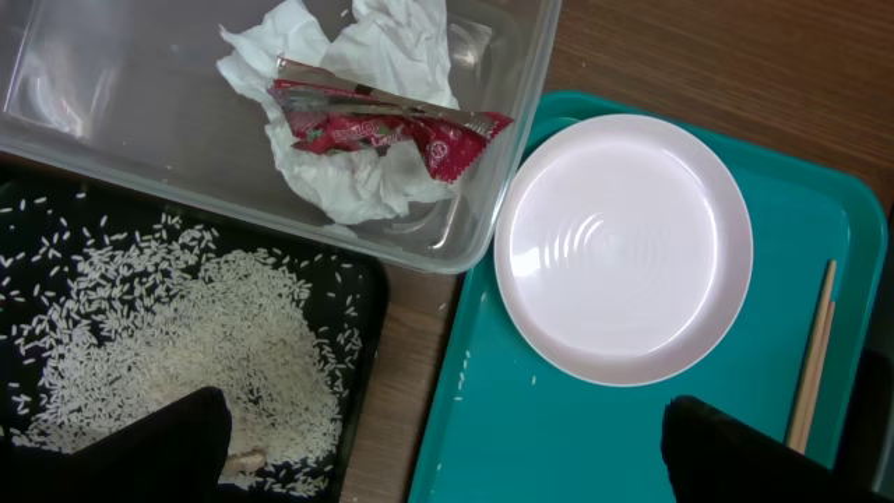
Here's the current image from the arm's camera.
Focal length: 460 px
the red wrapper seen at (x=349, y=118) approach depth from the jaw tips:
18.8 centimeters.
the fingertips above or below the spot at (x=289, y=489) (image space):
Above.
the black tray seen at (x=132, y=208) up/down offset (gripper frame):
Down by 3.1 centimeters.
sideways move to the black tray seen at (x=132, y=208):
Left by 20.7 centimeters.
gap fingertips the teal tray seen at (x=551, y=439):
26.3 centimeters.
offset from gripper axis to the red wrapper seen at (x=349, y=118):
Left by 5.4 centimeters, then up by 2.9 centimeters.
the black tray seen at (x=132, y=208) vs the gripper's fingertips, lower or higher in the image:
Higher.
